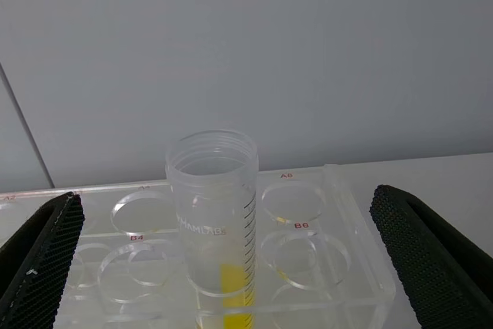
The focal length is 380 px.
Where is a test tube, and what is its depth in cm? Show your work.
Pixel: (211, 158)
Edge pixels: (180, 238), (255, 238)
Apparent size = 255 − 180 = 75 px
Physical size ≈ 2.7 cm
Depth = focal length × physical size / apparent size = 380 × 2.7 / 75 = 13.7 cm
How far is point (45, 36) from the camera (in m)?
0.255
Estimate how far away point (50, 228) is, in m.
0.102
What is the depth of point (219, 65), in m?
0.273
